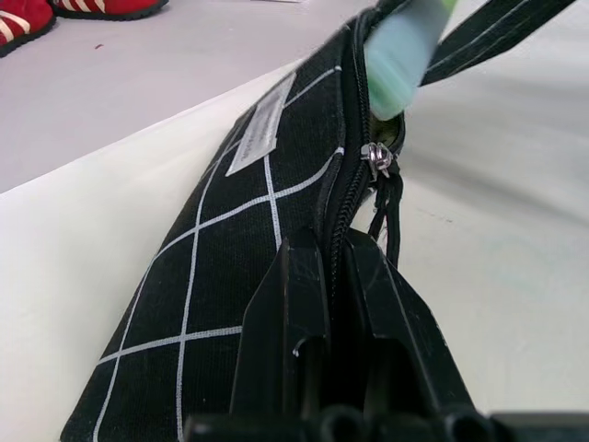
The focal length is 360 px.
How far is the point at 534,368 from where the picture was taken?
0.480 feet

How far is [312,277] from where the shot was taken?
0.07 m

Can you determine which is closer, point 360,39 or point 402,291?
point 402,291

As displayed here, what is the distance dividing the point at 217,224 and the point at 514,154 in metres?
0.21

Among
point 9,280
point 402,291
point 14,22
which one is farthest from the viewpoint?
point 14,22

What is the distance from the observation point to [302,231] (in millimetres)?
85

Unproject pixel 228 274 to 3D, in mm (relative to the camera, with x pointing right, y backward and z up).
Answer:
(-22, -115, -17)

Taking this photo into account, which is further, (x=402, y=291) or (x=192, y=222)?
(x=192, y=222)

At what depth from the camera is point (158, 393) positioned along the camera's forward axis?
0.11 m

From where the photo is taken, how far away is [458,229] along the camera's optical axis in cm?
19.6

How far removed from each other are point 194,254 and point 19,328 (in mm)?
105

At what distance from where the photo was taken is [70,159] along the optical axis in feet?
0.89

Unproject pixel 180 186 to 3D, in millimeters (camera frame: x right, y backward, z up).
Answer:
(-76, -238, 23)

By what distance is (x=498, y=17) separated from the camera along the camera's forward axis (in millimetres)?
124

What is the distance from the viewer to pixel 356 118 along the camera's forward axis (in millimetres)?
103

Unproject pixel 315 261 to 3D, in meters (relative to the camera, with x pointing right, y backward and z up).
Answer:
(0.004, -0.070, -0.008)

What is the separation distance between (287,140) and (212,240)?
0.04 m

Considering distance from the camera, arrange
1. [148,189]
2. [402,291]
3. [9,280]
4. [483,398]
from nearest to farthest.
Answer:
[402,291], [483,398], [9,280], [148,189]

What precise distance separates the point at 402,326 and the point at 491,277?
0.14 meters

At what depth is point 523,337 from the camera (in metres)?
0.15

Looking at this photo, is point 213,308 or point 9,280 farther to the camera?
point 9,280

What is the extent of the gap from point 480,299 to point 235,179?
12.4 cm

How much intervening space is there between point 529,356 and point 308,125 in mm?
132
